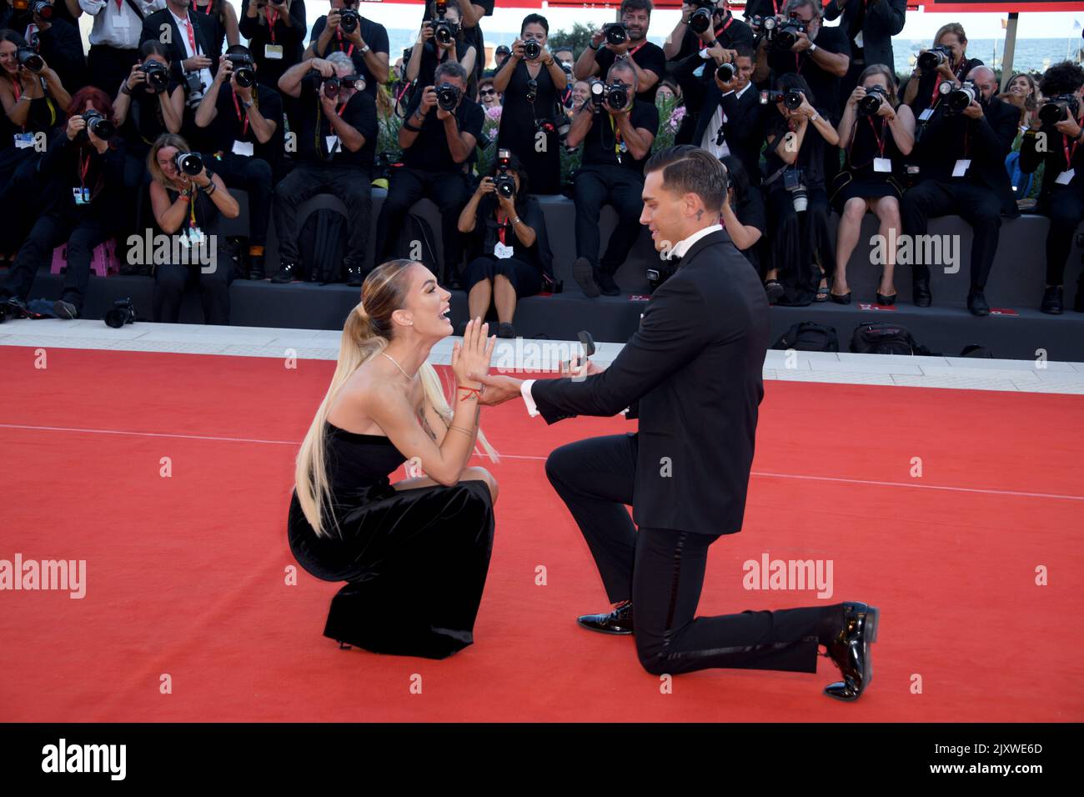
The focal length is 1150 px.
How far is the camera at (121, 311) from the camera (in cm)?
813.3
